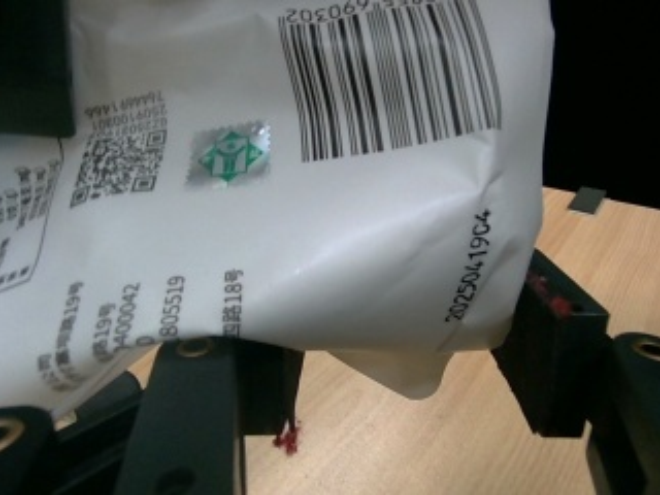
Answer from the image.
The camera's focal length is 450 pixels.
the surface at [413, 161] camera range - 6 centimeters
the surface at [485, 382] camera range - 22 centimeters
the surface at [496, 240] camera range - 6 centimeters
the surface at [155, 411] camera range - 5 centimeters
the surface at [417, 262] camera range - 6 centimeters
